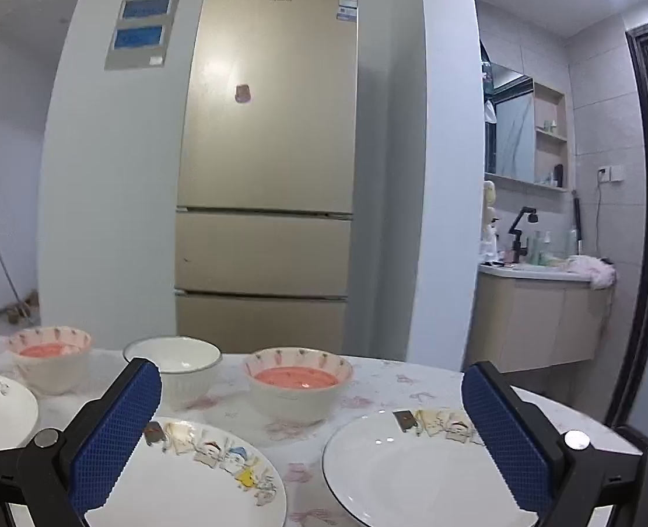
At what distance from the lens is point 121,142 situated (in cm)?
141.2

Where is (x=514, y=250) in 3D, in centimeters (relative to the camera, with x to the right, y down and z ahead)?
(97.8, -6.6, 165.4)

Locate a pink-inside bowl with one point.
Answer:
[47,358]

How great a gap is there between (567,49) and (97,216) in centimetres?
294.0

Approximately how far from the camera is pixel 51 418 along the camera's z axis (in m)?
0.28

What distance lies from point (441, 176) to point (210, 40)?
0.90 meters

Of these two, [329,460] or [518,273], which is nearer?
[329,460]

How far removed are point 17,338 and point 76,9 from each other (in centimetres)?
200.3

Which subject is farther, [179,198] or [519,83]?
[519,83]

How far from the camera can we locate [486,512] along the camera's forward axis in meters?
0.22

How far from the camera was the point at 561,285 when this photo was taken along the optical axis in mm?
1271

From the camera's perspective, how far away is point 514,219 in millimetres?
1671

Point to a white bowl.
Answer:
[178,369]

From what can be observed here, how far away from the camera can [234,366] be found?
506mm

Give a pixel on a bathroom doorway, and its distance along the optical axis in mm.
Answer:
(544, 231), 1661 mm

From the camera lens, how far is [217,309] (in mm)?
1039

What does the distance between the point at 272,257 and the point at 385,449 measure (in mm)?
782

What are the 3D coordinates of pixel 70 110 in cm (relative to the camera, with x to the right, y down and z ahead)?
(-126.3, -76.6, 133.8)

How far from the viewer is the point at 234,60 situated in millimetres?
954

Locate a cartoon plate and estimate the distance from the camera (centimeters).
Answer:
[193,503], 21.2 centimeters

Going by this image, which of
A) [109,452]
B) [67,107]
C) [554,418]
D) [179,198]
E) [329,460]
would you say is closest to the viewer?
[109,452]
